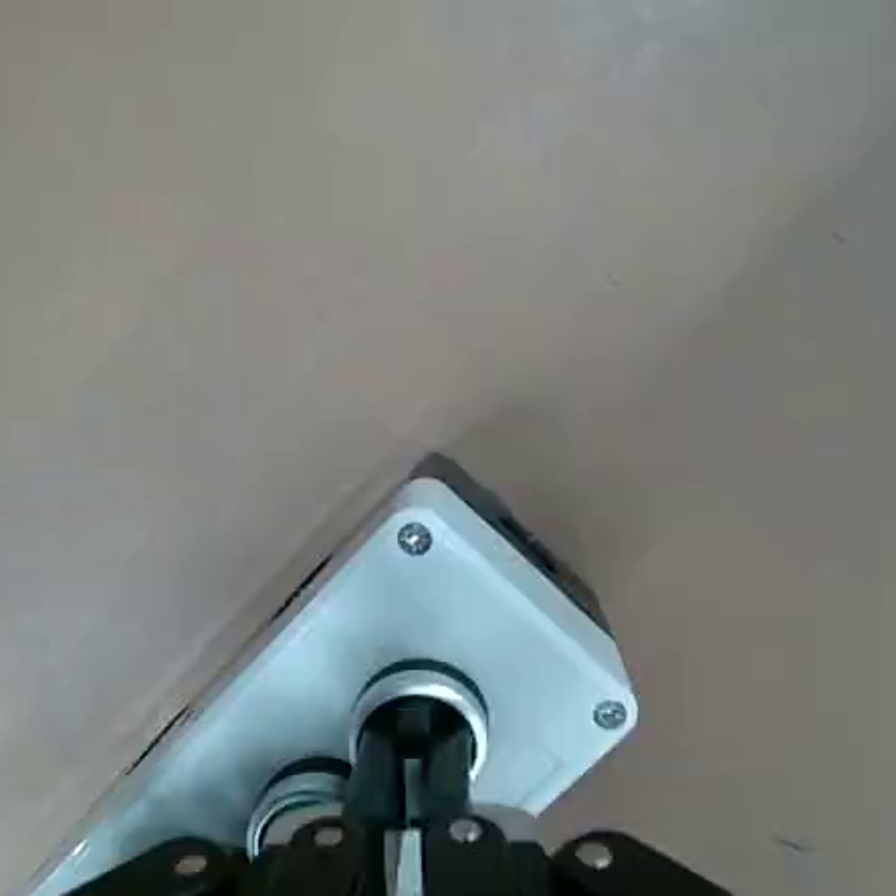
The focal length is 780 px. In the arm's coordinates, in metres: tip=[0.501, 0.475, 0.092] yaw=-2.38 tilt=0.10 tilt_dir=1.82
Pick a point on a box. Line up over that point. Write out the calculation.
Box: at (491, 606)
Where the gripper would land: (450, 615)
Offset right in the picture ≈ 0.013 m
Offset up in the picture ≈ 0.029 m
Picture right, in the arm's axes = (cos(yaw), sin(yaw)) = (cos(-2.38), sin(-2.38)) = (-0.724, -0.690)
Picture up, in the arm's axes = (-sin(yaw), cos(yaw)) = (0.690, -0.724)
Move = offset right × picture right + offset up × picture up = 0.013 × (-0.724, -0.690) + 0.029 × (0.690, -0.724) = (0.011, -0.030) m
New position = tip + move = (0.501, 0.475) + (0.011, -0.030) = (0.512, 0.445) m
Distance to move = √(0.011² + (-0.030)²) = 0.032 m
Lined up already (within 0.02 m)? 0.032 ≥ 0.02, so no
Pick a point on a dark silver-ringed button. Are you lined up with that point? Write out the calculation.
Dark silver-ringed button: at (446, 697)
Where the gripper would land: (450, 615)
Offset right in the picture ≈ 0.005 m
Offset up in the picture ≈ 0.012 m (measured in the arm's xy plane; from this camera angle, the point appears below the landing spot)
Picture right, in the arm's axes = (cos(yaw), sin(yaw)) = (cos(-2.38), sin(-2.38)) = (-0.724, -0.690)
Picture up, in the arm's axes = (-sin(yaw), cos(yaw)) = (0.690, -0.724)
Move = offset right × picture right + offset up × picture up = 0.005 × (-0.724, -0.690) + 0.012 × (0.690, -0.724) = (0.005, -0.012) m
New position = tip + move = (0.501, 0.475) + (0.005, -0.012) = (0.506, 0.463) m
Distance to move = √(0.005² + (-0.012)²) = 0.013 m
Lined up (within 0.02 m)? 0.013 < 0.02, so yes
